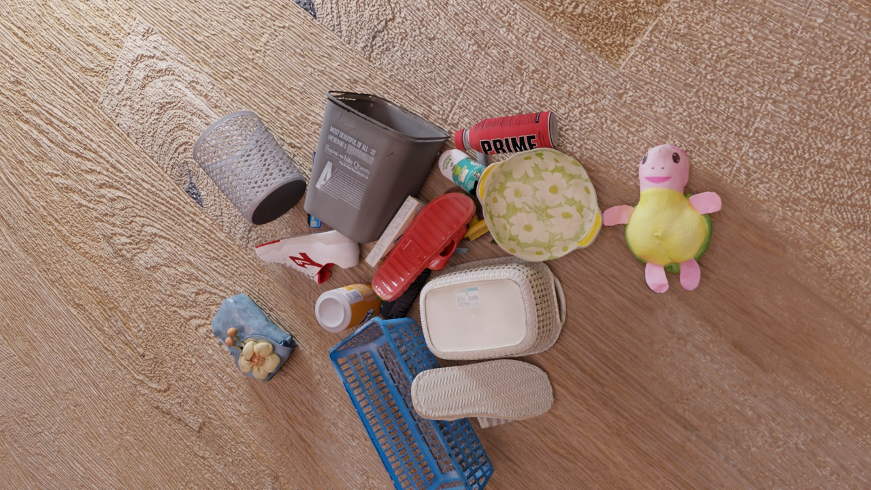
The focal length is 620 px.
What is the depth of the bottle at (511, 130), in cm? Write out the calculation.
Edge pixels: (454, 141), (557, 128)
True size parallel to the image plane ≈ 17.9 cm
Apparent size = √((557 − 454)² + (141 − 128)²) = 104 px
Distance = focal length × true size / apparent size = 620 × 17.9 / 104 = 106.7 cm
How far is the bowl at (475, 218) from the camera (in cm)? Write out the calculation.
Edge pixels: (456, 186), (479, 238)
True size parallel to the image plane ≈ 10.5 cm
Apparent size = √((479 − 456)² + (238 − 186)²) = 57 px
Distance = focal length × true size / apparent size = 620 × 10.5 / 57 = 114.2 cm
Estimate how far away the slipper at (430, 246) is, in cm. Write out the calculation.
Edge pixels: (464, 193), (387, 301)
True size parallel to the image plane ≈ 24.3 cm
Apparent size = √((464 − 387)² + (301 − 193)²) = 133 px
Distance = focal length × true size / apparent size = 620 × 24.3 / 133 = 113.3 cm
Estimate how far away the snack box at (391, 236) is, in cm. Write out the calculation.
Edge pixels: (417, 199), (368, 265)
True size parallel to the image plane ≈ 15.5 cm
Apparent size = √((417 − 368)² + (265 − 199)²) = 82 px
Distance = focal length × true size / apparent size = 620 × 15.5 / 82 = 117.2 cm
